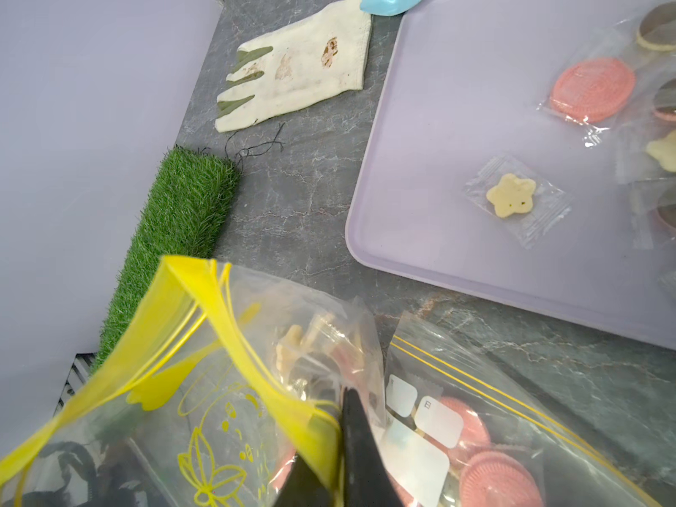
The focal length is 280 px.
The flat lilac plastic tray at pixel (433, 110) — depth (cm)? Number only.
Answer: 25.8
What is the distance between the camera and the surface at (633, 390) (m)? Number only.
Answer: 0.165
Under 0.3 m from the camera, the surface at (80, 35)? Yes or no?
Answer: No
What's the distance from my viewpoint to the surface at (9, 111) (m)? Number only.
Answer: 0.380
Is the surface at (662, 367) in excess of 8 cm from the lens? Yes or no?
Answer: Yes
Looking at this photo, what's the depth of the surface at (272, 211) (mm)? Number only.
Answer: 343
